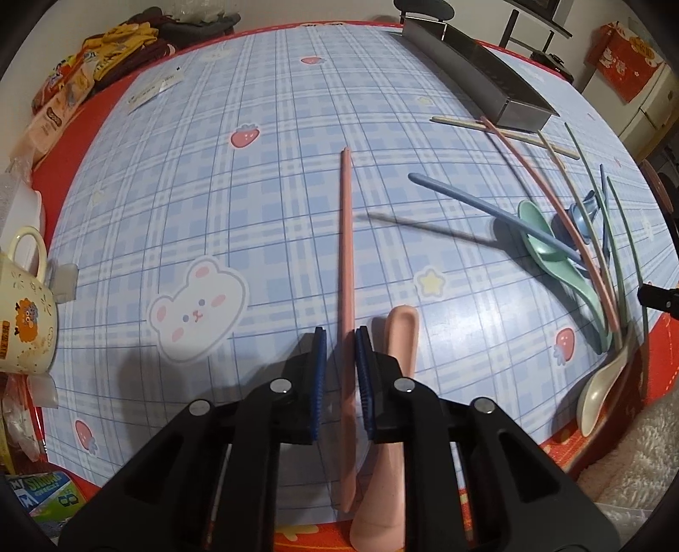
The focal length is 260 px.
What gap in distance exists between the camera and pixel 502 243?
155 mm

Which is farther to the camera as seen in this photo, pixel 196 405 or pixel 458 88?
pixel 458 88

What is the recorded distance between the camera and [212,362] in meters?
0.123

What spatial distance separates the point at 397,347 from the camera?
12.0 centimetres

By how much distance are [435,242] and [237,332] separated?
0.411ft

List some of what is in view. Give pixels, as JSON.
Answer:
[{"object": "cartoon mug", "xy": [25, 323]}, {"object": "pale cabinet", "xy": [653, 111]}, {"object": "red festive box", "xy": [628, 63]}]

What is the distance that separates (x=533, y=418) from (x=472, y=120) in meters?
0.263

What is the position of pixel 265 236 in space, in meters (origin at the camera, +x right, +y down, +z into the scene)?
(-0.044, -0.022, 0.150)

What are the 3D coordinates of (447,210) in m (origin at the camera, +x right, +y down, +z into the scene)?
(0.072, -0.041, 0.161)

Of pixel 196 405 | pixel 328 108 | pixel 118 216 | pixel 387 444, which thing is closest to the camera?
pixel 196 405

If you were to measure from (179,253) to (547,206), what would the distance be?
29.0 cm

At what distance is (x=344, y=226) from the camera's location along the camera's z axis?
0.503 ft

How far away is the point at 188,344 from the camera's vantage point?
125 mm

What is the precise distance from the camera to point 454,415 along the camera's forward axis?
0.065 meters

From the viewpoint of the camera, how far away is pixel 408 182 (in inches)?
6.61

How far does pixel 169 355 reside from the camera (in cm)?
12.2

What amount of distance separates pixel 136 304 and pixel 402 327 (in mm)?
162
